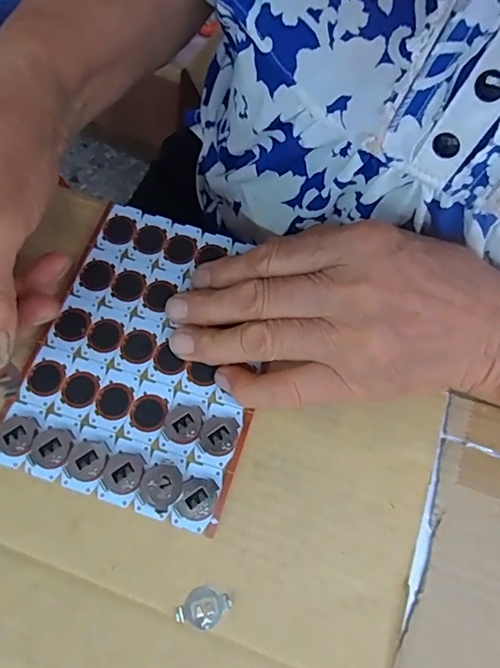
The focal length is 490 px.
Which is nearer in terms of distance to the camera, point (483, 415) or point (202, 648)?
point (202, 648)

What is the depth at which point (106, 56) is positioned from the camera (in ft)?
0.847

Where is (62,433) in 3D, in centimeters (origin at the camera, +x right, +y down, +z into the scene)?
(-8.8, 4.7, 22.9)

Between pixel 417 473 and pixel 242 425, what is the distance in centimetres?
8.8

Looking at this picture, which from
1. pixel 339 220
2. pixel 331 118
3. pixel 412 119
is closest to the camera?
pixel 412 119

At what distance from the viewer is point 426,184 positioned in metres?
0.227

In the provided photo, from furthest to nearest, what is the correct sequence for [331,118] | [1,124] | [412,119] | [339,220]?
1. [339,220]
2. [331,118]
3. [412,119]
4. [1,124]

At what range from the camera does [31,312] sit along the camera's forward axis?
0.218 m

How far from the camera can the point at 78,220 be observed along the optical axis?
276mm

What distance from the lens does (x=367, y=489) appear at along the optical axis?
0.759ft

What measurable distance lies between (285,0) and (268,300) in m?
0.135

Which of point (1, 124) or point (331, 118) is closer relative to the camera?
point (1, 124)

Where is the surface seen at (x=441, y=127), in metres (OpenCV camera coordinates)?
(0.082, -0.088, 0.207)

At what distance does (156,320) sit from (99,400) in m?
0.050

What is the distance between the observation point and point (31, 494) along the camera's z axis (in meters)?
0.224

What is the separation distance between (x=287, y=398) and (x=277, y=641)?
0.103 m

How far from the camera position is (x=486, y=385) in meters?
0.223

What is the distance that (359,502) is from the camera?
229mm

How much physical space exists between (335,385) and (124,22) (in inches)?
8.84

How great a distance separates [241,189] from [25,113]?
140 mm

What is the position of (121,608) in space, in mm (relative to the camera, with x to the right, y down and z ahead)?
(-55, 118, 209)

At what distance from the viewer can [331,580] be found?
21.5 centimetres

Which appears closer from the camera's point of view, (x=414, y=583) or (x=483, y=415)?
(x=414, y=583)
